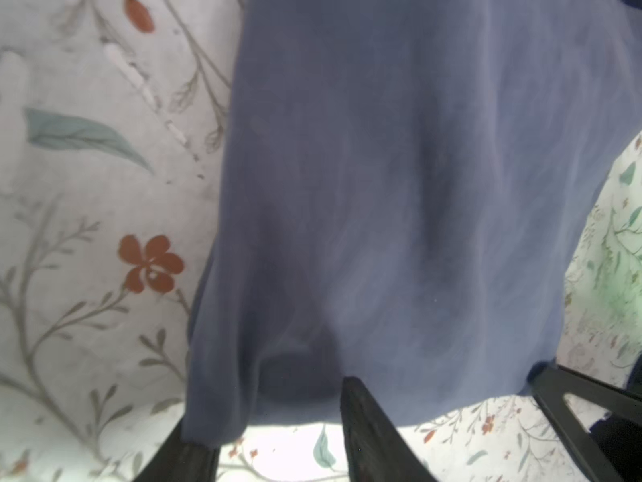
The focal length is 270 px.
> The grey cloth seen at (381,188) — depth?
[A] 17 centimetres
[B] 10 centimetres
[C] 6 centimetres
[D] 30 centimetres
[B] 10 centimetres
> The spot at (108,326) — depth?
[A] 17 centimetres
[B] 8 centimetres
[B] 8 centimetres
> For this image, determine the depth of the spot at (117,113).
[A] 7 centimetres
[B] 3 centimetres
[A] 7 centimetres
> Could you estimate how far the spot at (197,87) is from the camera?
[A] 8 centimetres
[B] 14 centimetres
[A] 8 centimetres
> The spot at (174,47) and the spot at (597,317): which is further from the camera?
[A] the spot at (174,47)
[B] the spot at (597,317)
[B] the spot at (597,317)
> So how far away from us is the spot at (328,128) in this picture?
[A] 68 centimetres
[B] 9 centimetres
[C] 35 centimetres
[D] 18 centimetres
[B] 9 centimetres
